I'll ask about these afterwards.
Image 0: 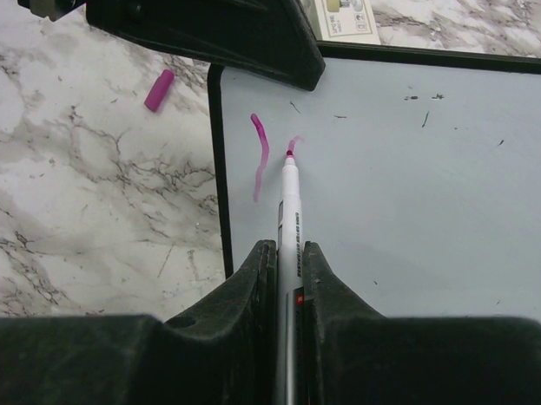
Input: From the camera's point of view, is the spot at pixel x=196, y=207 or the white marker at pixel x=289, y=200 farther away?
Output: the spot at pixel x=196, y=207
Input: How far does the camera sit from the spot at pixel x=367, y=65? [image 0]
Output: 16.2 cm
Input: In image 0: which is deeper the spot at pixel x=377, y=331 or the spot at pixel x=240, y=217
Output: the spot at pixel x=240, y=217
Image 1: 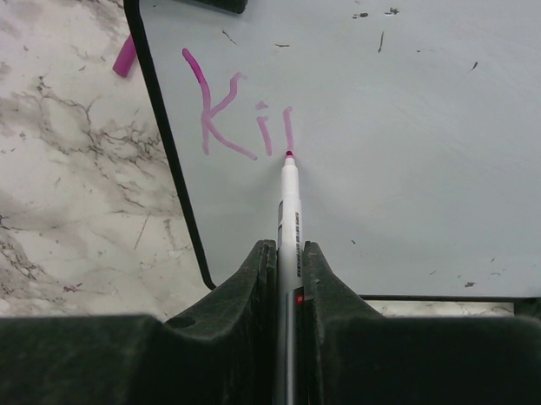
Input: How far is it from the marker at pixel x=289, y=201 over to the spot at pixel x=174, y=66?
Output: 7.8 cm
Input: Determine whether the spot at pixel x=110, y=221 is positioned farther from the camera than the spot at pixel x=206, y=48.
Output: yes
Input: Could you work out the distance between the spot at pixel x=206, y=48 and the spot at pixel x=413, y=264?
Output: 17.8 cm
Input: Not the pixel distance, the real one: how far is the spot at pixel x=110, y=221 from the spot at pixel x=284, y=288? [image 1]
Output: 22.9 cm
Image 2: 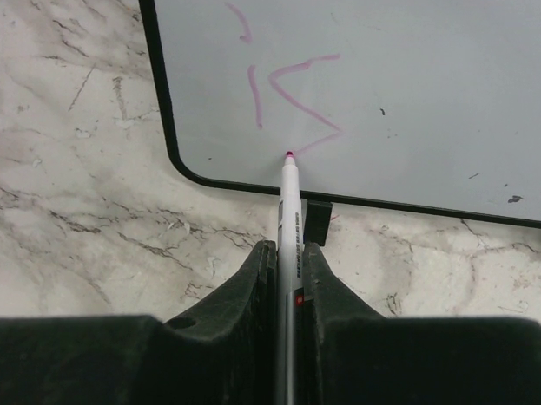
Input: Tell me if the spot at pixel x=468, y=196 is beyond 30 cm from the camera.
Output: no
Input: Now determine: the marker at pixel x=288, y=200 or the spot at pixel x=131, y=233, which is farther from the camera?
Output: the spot at pixel x=131, y=233
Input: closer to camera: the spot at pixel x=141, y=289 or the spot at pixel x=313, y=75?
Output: the spot at pixel x=313, y=75
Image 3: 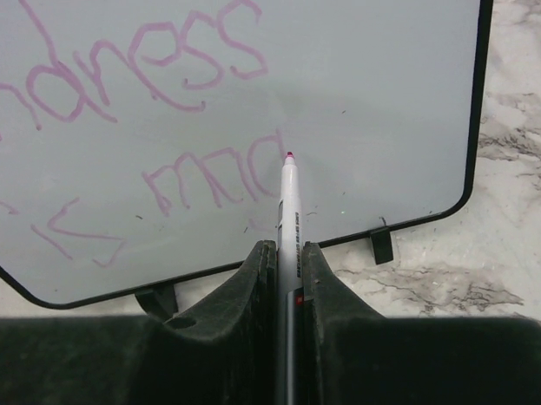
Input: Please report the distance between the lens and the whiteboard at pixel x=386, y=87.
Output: 17.8 cm
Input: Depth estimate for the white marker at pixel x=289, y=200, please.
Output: 15.8 cm
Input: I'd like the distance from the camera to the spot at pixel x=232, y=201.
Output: 22.3 cm
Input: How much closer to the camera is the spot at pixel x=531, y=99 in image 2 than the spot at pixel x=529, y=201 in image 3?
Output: 11.6 cm
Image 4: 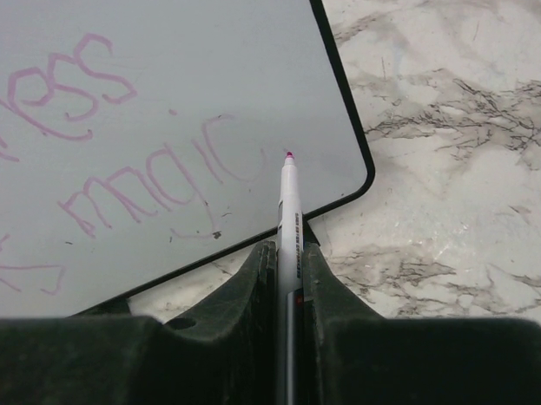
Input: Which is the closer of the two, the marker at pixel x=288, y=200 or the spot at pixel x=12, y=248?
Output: the marker at pixel x=288, y=200
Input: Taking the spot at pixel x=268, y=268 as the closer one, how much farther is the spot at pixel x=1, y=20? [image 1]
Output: 23.6 cm
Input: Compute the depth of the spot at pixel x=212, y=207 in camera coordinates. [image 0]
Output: 33.3 cm
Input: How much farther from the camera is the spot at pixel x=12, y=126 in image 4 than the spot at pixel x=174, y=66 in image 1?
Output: 3.4 cm
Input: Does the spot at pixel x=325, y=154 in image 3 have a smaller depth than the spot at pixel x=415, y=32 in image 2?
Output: no
